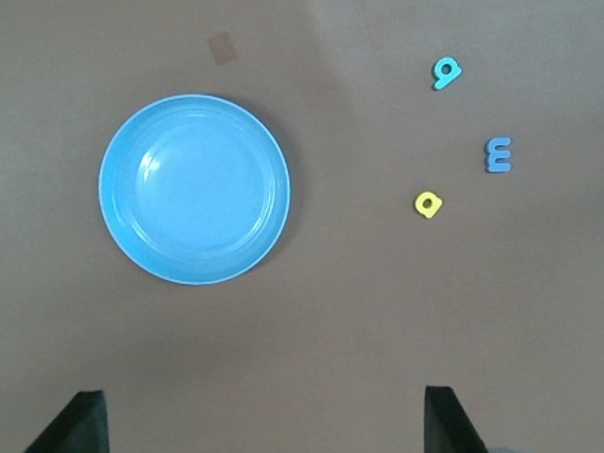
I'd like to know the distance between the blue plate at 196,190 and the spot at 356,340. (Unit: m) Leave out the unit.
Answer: 0.243
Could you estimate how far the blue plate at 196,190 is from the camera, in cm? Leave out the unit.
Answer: 57.2
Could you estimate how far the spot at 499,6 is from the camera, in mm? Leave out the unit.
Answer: 545
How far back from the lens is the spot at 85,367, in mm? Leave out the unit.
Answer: 612
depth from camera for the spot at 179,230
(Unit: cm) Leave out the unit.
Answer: 57.9
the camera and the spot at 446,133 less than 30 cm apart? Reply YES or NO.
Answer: NO
